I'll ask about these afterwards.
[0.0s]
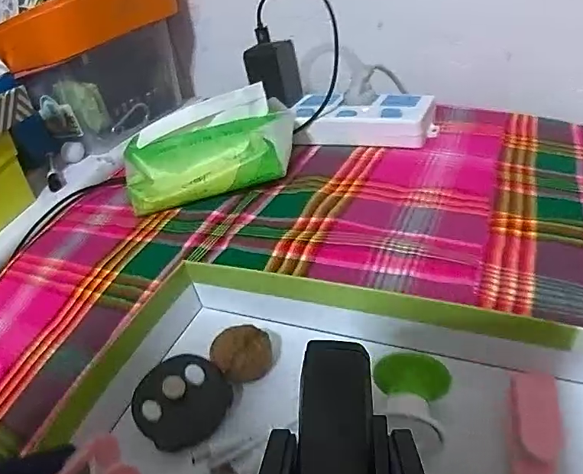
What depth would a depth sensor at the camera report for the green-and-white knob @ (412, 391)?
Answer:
17 centimeters
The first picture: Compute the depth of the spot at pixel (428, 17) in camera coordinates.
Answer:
46 centimeters
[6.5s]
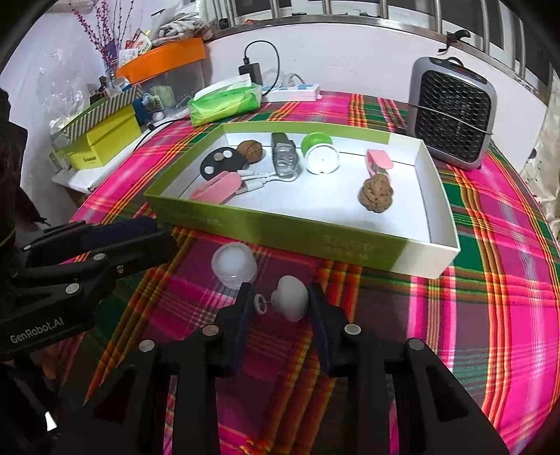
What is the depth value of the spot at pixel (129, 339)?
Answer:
12 centimeters
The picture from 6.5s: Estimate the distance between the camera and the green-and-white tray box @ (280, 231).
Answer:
13 centimeters
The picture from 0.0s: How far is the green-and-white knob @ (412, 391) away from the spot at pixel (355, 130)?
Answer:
29 centimeters
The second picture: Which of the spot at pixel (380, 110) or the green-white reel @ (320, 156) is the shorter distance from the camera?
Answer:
the green-white reel @ (320, 156)
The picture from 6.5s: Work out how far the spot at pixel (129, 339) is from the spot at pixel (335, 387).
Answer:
14 centimeters
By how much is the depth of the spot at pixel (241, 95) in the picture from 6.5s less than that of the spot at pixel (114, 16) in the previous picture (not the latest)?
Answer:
15 centimeters
